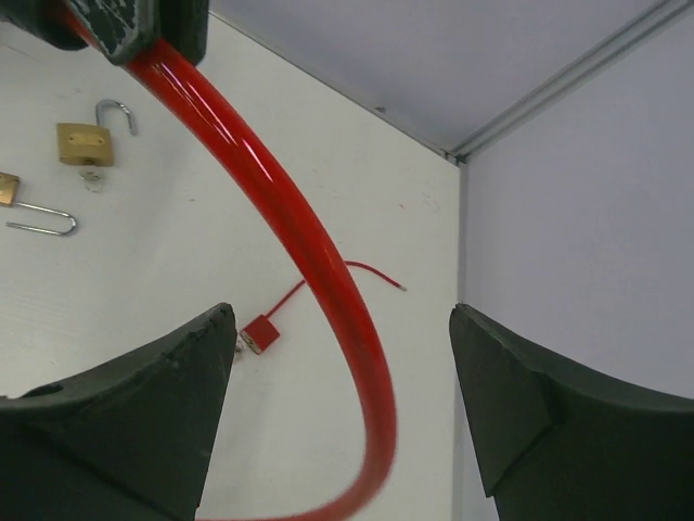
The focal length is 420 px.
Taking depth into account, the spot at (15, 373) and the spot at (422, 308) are 19.1 inches apart.
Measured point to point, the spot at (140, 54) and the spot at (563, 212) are 24.5 inches apart.
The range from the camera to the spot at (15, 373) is 13.9 inches.
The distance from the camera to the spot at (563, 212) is 23.9 inches.
